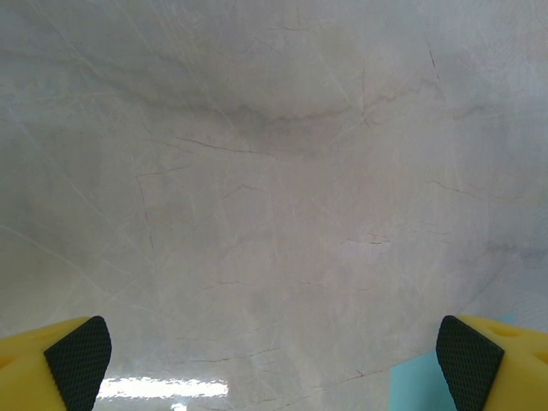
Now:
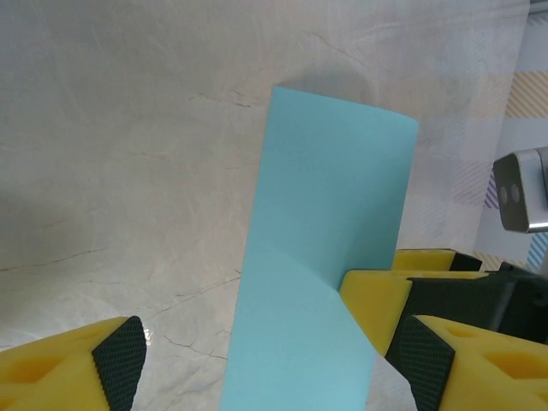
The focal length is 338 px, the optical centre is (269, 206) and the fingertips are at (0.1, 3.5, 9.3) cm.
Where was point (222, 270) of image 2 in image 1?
[346, 369]
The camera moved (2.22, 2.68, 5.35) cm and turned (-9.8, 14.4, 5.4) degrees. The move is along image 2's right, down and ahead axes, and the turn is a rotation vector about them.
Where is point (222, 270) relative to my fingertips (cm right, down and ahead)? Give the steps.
In image 1: (346, 369)
Lens distortion: small
Corrected for the turn = (346, 369) rotated by (9.8, -14.4, -5.4) degrees = (269, 296)
Disparity in x = 269 - 222 = 47 px
Pixels from centre = 269 - 269 = 0 px
Depth = (focal length * move right - pixels from centre * move ahead) / disparity = (338 * 2.22 - 0 * 5.35) / 47 = (750.36 - 0) / 47 = 750.36 / 47 = 16.0 cm
Right of the camera = (x - centre x) * depth / focal length = (222 - 269) * 16.0 / 338 = -2.2 cm
Down from the camera = (y - centre y) * depth / focal length = (270 - 206) * 16.0 / 338 = 3.0 cm
Offset = (right, down, depth) - fingertips = (-2.2, 3.0, 16.0) - (0.1, 3.5, 9.3) = (-2.3, -0.5, 6.7) cm
Would the fingertips close on that exact spot? no
